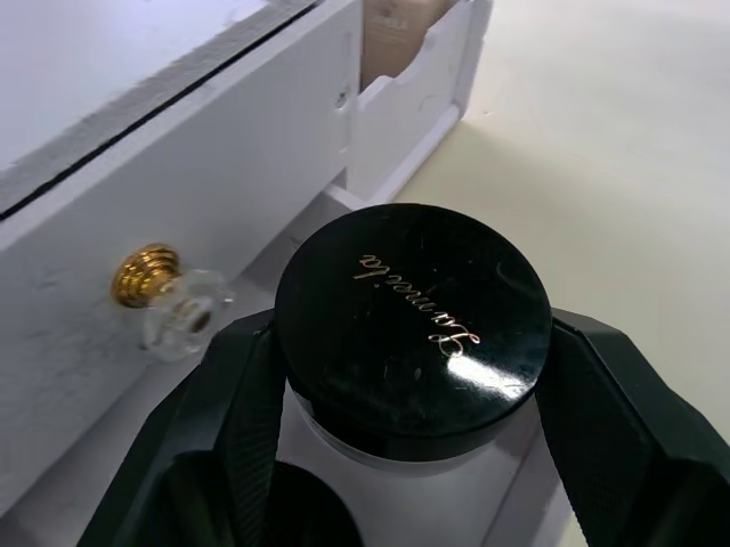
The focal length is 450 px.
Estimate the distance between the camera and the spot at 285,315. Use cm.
Approximately 8.0 centimeters
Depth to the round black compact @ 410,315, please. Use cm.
Approximately 7.9 centimeters
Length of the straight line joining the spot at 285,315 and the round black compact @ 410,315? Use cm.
Approximately 2.2 centimeters
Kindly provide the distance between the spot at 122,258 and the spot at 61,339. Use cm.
Approximately 1.7 centimeters
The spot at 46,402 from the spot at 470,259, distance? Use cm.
Approximately 8.2 centimeters
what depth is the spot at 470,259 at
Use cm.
Approximately 8.6 centimeters
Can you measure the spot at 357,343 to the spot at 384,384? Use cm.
Approximately 0.8 centimeters
